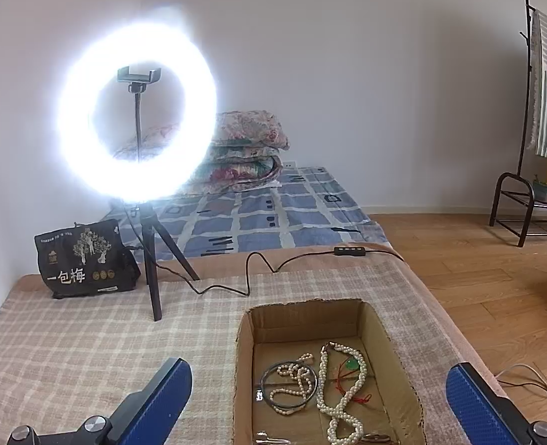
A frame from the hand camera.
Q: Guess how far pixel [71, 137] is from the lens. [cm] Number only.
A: 41.9
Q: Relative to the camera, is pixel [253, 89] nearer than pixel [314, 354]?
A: no
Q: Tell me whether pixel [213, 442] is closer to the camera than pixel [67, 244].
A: yes
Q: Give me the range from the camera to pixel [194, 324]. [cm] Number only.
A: 47.3
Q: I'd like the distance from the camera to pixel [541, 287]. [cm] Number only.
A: 96.8
